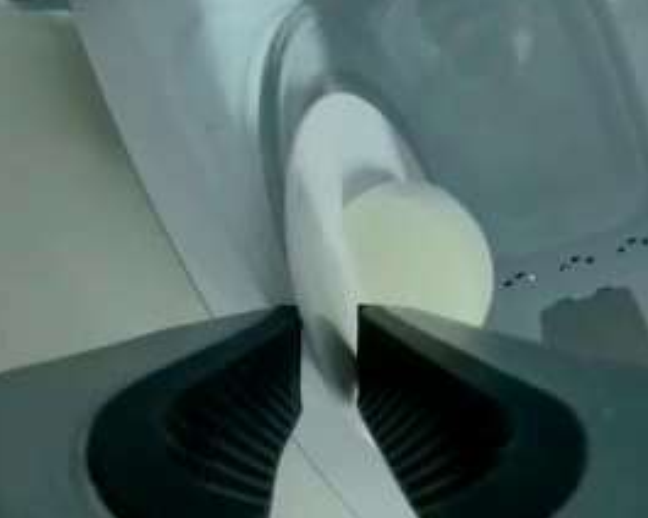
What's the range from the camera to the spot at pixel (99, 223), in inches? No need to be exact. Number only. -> 5
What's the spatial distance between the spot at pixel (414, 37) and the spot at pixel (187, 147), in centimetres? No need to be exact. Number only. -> 27
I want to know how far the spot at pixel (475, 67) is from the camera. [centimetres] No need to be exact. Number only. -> 27
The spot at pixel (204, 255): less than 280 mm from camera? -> Yes
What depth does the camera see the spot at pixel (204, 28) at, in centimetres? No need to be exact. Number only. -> 10
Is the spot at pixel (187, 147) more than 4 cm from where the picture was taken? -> Yes
